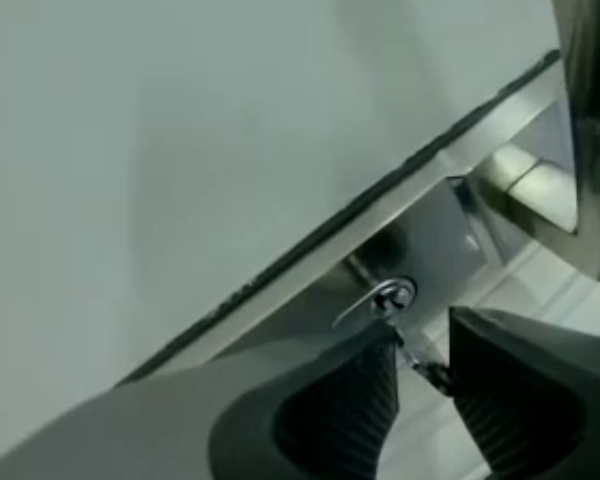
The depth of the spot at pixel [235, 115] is 8 cm.
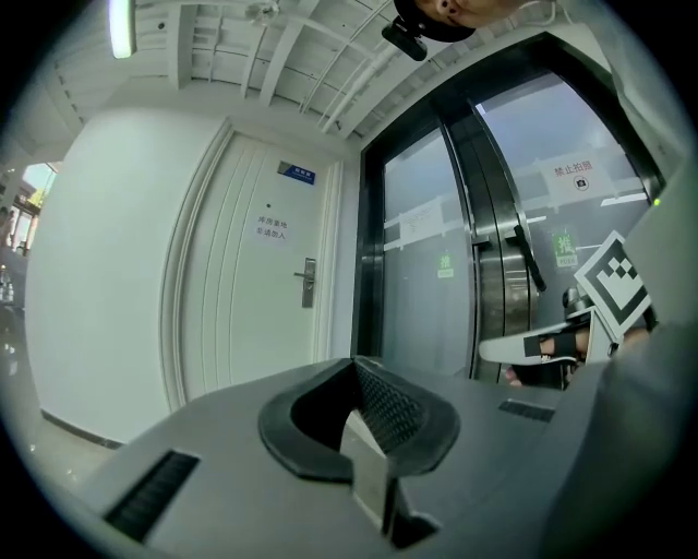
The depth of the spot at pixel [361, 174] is 137 cm.
